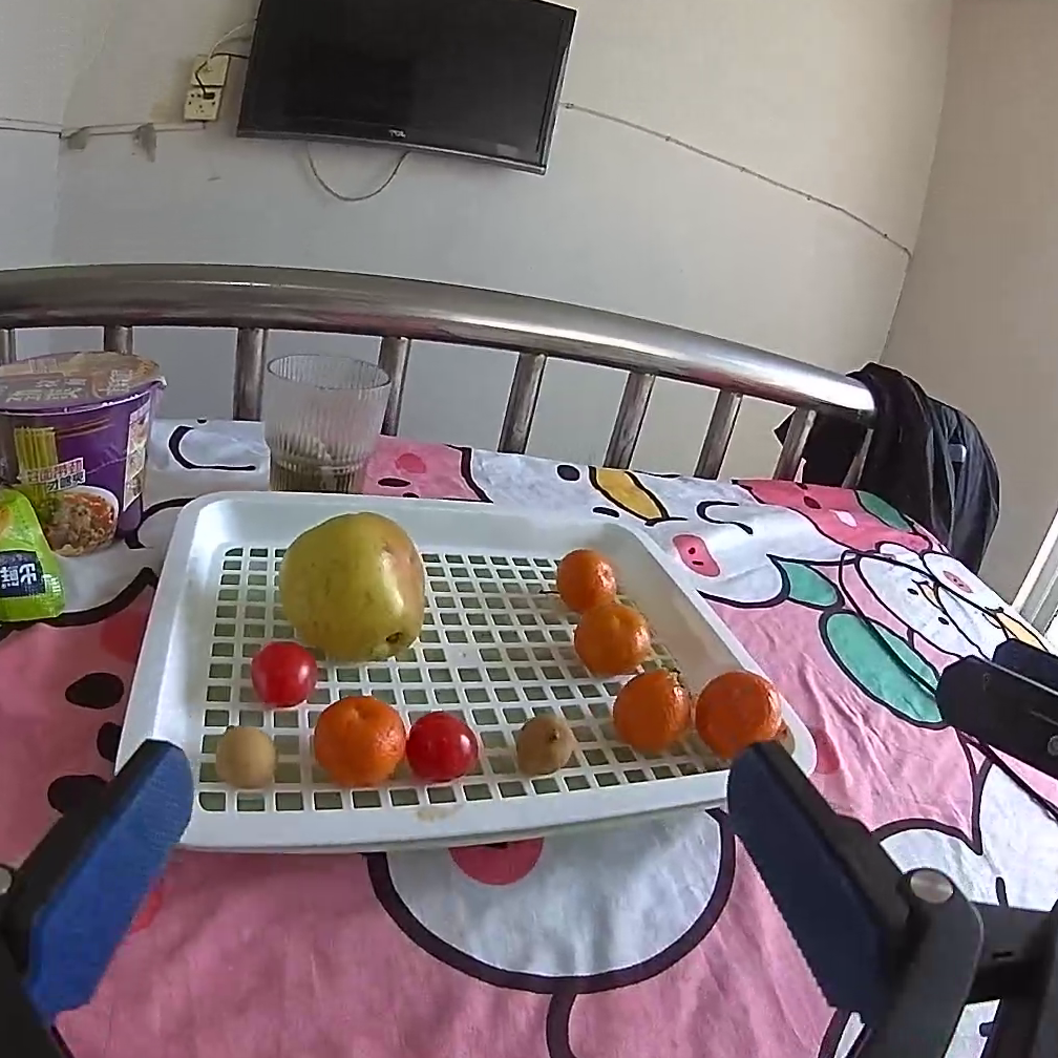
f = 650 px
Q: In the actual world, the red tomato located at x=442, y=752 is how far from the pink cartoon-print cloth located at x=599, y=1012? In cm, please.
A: 12.2 cm
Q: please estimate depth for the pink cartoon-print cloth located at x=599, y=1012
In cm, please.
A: 18.8 cm
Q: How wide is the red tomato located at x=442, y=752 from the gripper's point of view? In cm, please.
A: 2.9 cm
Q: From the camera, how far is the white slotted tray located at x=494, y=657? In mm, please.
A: 343 mm
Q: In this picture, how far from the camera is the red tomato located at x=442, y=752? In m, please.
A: 0.250 m
